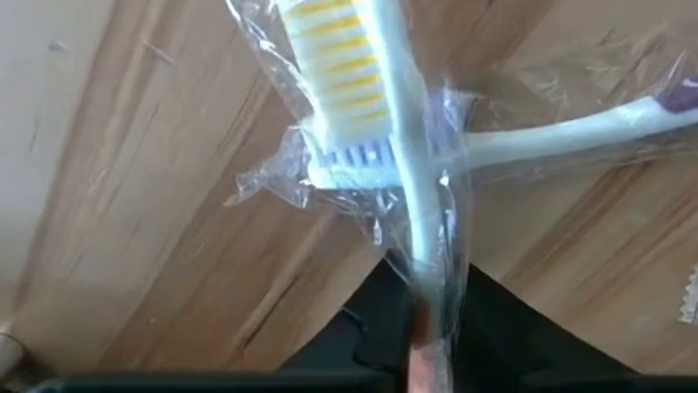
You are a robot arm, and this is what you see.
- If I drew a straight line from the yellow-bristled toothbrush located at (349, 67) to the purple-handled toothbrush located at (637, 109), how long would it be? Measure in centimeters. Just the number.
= 5.3
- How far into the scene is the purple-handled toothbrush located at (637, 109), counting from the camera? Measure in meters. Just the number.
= 0.081
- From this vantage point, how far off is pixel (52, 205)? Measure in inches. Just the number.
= 3.9
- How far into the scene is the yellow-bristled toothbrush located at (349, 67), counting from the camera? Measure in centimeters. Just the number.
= 7.5
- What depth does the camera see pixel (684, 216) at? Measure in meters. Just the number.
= 0.090
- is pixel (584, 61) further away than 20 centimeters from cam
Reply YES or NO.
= NO
